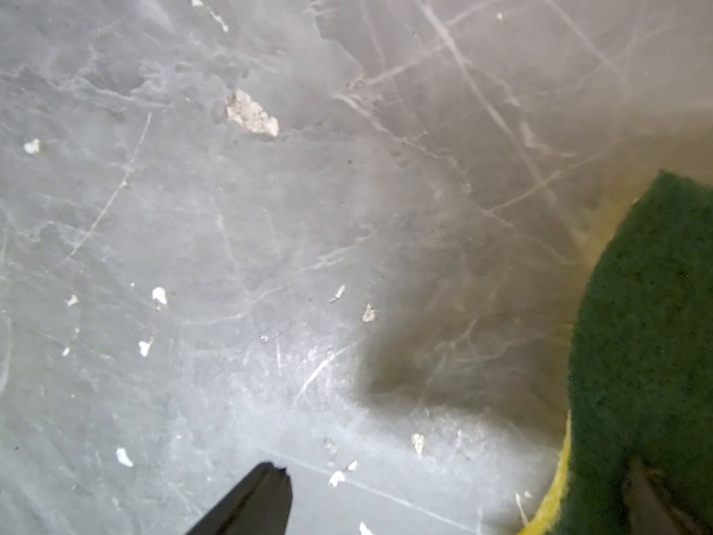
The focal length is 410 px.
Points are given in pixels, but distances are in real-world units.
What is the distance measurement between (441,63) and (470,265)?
0.153ft

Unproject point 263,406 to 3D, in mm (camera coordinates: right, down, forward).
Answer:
(-26, 38, 133)

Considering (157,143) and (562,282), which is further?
(157,143)

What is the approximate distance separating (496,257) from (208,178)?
82 mm

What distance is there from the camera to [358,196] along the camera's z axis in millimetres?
110

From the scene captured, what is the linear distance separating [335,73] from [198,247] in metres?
0.061

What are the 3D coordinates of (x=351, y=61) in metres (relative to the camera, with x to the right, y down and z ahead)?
(-0.001, -0.048, 0.103)

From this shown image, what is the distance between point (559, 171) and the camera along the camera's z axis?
90 mm

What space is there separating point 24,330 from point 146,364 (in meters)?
0.044

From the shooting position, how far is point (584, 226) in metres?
0.090

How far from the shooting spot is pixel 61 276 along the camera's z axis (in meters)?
0.150

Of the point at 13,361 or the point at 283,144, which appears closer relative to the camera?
the point at 283,144

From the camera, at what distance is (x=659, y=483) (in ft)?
0.245

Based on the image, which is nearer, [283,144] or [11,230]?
[283,144]

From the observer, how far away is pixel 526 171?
9.3 cm

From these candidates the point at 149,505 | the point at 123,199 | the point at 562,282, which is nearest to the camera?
the point at 562,282

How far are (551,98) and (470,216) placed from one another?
0.032m

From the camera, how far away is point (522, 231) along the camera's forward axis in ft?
0.314

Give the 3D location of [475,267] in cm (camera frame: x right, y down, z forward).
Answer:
(3.1, 0.0, 10.2)

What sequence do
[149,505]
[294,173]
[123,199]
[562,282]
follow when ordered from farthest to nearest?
[149,505] > [123,199] > [294,173] > [562,282]

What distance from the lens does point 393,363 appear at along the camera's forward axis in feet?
0.378

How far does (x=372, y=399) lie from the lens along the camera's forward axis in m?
0.120

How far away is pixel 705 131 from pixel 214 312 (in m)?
0.135
